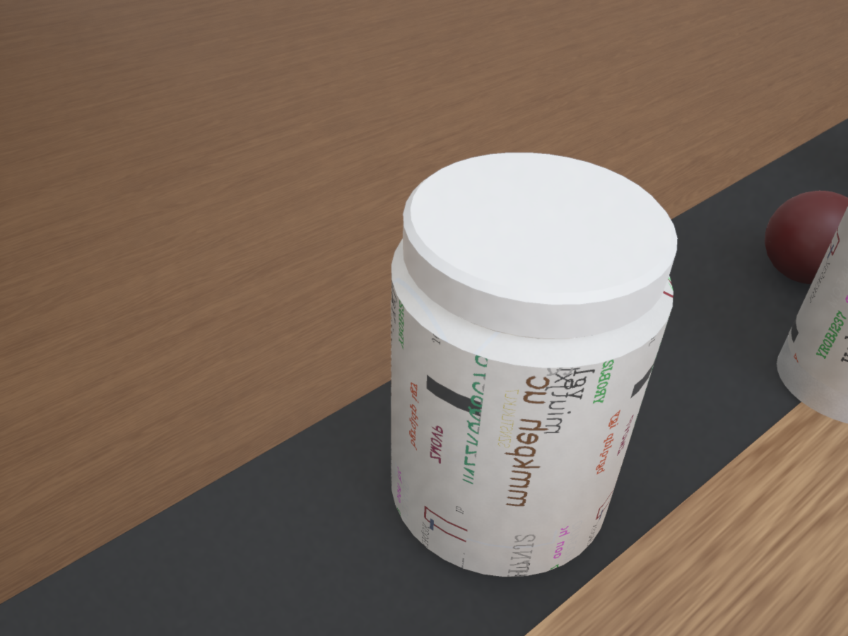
the point at <603, 478> z distance from camera:
23.0 cm
depth to the ball near <803, 233>:
36.5 cm
which farther the point at <430, 395> vs the point at <752, 69>:
the point at <752, 69>
3D distance between the ball near <803, 233> and the jar near <521, 354>:
24.8 cm
the jar near <521, 354> camera distance:
18.6 cm
the point at <504, 197> depth:
21.1 cm
true distance the point at <752, 69> to the point at <430, 395>:
243.1 cm
the point at <607, 157> depth estimate:
179.8 cm
